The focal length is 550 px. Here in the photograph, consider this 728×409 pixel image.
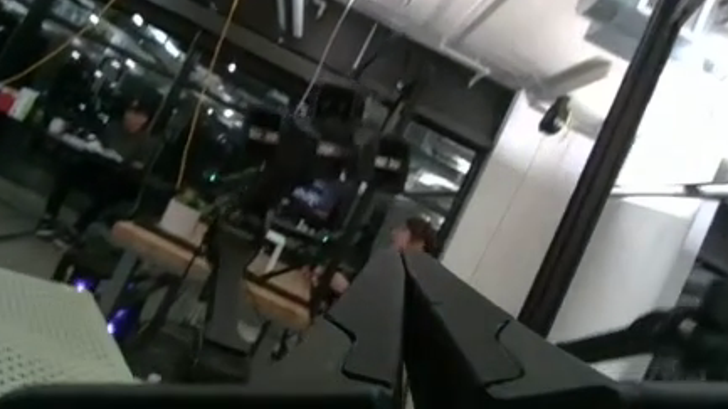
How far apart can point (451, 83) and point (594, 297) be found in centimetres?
203.8

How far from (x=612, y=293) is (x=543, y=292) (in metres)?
3.025

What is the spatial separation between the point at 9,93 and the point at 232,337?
13.242ft

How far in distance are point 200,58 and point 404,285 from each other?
15.520 ft

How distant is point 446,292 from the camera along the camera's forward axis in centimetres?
8.5

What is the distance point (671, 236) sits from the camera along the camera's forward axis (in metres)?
3.287

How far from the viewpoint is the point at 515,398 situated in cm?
5.4

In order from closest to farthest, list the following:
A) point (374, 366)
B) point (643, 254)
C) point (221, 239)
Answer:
point (374, 366)
point (221, 239)
point (643, 254)

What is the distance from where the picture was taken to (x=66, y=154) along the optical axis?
13.641 ft

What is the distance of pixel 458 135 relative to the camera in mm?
4464

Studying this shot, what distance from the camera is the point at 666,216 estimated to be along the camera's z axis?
3320mm

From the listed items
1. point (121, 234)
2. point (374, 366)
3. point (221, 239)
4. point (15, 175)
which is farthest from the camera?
point (15, 175)

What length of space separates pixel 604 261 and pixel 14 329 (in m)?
3.485

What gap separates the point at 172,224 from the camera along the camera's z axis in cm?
215.7

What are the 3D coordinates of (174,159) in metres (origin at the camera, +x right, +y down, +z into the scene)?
(-1.536, -0.368, 4.352)

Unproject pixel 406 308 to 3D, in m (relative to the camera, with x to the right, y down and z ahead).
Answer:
(0.007, 0.016, 0.087)

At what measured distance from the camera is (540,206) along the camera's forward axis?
4.324 metres

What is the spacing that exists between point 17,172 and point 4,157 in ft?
0.531

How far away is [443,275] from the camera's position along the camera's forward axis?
0.304 feet

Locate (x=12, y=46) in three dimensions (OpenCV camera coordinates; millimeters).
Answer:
(-2855, -1283, 4279)

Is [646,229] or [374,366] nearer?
[374,366]

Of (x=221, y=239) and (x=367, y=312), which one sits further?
(x=221, y=239)

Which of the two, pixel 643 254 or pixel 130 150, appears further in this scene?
pixel 130 150
